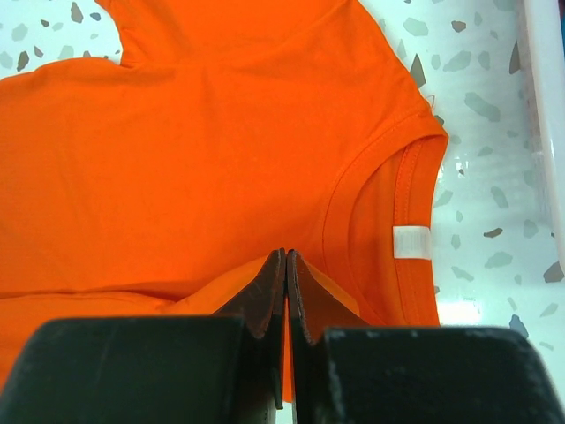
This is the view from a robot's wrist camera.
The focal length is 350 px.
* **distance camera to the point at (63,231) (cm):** 34
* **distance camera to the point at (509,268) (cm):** 27
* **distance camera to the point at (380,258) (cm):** 29
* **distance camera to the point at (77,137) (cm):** 33
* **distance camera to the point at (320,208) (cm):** 29
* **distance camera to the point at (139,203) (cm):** 32
